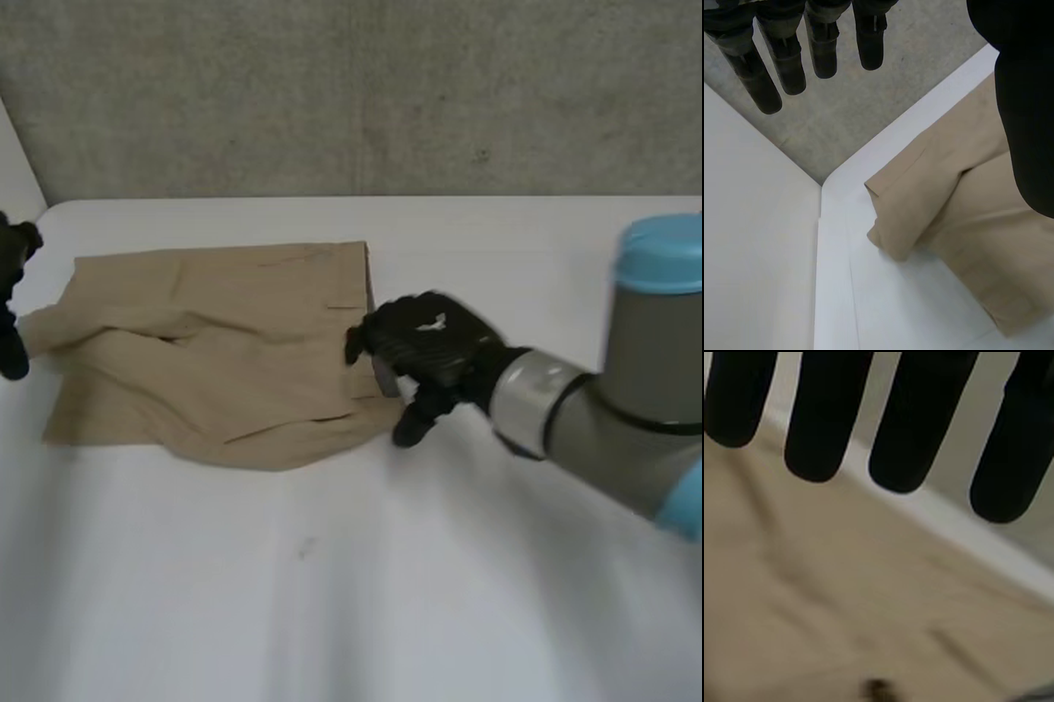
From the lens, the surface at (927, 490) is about 79.6 cm away.
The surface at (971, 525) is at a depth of 73.6 cm.
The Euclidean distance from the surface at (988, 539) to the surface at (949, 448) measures 14.3 cm.
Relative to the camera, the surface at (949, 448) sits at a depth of 80.6 cm.
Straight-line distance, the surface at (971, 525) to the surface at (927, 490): 8.3 cm.
